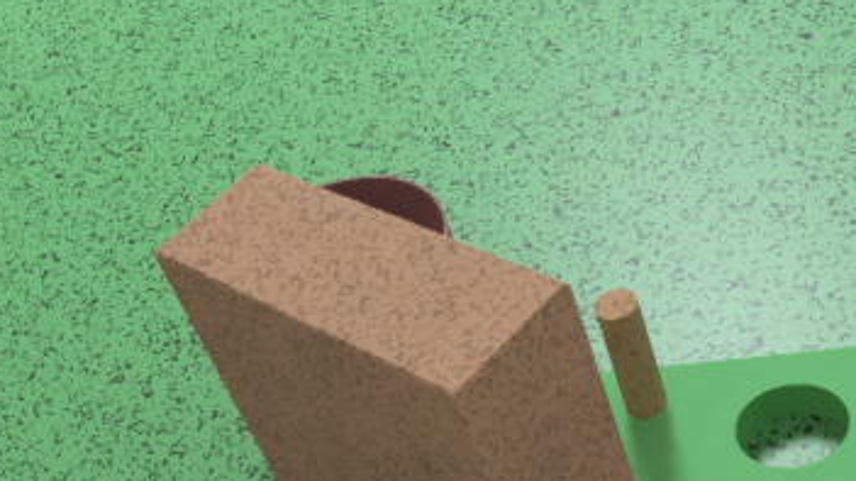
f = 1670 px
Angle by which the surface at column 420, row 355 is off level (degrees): 0
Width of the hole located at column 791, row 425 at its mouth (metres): 0.04
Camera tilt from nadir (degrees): 53
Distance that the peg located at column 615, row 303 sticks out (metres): 0.05
